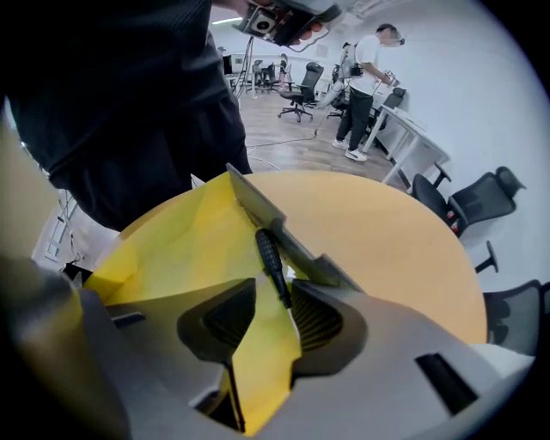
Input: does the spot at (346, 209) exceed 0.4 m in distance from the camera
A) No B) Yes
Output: A
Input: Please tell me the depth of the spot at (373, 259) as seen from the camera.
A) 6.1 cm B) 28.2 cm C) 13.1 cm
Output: C
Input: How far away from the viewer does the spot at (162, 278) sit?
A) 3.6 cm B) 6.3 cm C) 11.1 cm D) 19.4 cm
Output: C
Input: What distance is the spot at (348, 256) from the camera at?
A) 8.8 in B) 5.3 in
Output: B
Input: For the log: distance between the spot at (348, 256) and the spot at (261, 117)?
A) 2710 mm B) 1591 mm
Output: A
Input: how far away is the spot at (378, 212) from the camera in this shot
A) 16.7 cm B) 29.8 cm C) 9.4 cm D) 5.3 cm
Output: A
